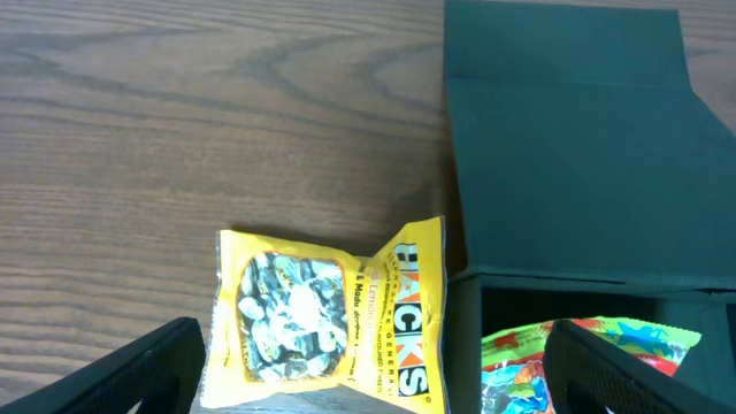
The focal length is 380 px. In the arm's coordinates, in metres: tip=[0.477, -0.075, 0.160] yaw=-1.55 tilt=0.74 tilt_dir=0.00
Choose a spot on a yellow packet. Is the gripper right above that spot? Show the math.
Yellow packet: pixel (328, 315)
Where the gripper would land: (365, 325)
Gap right in the image ≈ -0.023 m
Gap up in the image ≈ 0.005 m
Image right, in the arm's axes = (cos(yaw), sin(yaw)) = (cos(-1.55), sin(-1.55)) = (0.021, -1.000)
Image up, in the arm's axes = (-sin(yaw), cos(yaw)) = (1.000, 0.021)
Move = gap right × image right + gap up × image up = -0.023 × (0.021, -1.000) + 0.005 × (1.000, 0.021) = (0.005, 0.023) m
New position = tip + move = (0.477, -0.075) + (0.005, 0.023) = (0.482, -0.052) m
Length of the move = √(0.005² + 0.023²) = 0.024 m
Lined up (within 0.02 m)? 0.024 ≥ 0.02, so no
